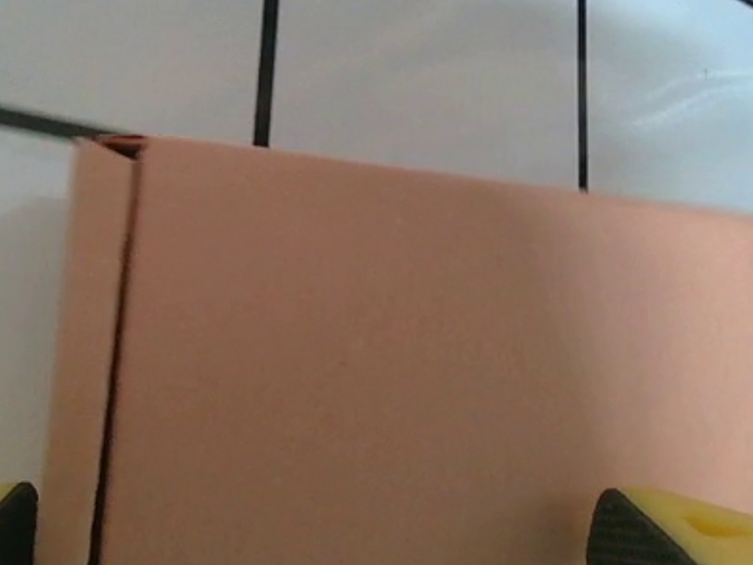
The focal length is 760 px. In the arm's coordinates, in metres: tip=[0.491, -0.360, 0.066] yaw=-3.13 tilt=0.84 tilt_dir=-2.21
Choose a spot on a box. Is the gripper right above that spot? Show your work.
Box: pixel (353, 395)
Where the gripper would land: (322, 521)
Error right in the picture ≈ 0.000 m
Error up in the picture ≈ 0.015 m
Picture right, in the arm's axes = (cos(yaw), sin(yaw)) = (cos(-3.13), sin(-3.13)) = (-1.000, -0.012)
Picture up, in the arm's axes = (-sin(yaw), cos(yaw)) = (0.012, -1.000)
Move = error right × picture right + error up × picture up = 0.000 × (-1.000, -0.012) + 0.015 × (0.012, -1.000) = (0.000, -0.015) m
New position = tip + move = (0.491, -0.360) + (0.000, -0.015) = (0.491, -0.375) m
Length of the move = √(0.000² + (-0.015)²) = 0.015 m
Lined up (within 0.02 m)? 0.015 < 0.02, so yes
